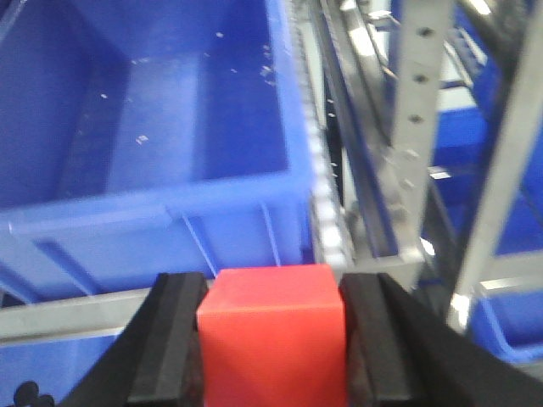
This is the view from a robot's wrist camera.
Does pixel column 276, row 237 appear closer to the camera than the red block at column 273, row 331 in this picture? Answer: no
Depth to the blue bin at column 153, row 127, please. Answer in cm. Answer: 63.5 cm.
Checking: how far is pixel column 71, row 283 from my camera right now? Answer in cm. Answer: It's roughly 44.2 cm from the lens.
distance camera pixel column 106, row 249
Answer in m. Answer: Roughly 0.395 m.
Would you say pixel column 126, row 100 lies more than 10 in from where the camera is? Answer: yes
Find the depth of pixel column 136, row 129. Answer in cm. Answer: Looks like 63.8 cm.
